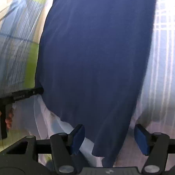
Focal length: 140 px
is the point at (47, 80) further away than 20 centimetres from cam
Write 1 for yes and 0 for no.
1
distance camera the point at (5, 20)
Around 43.5 centimetres.
At what distance from the camera does the point at (42, 33) appear?
Around 46.6 centimetres.
What's the depth to the point at (41, 37)?
Around 46.7 centimetres.
What is the distance between the camera and the point at (38, 167)?
Around 5.7 centimetres.
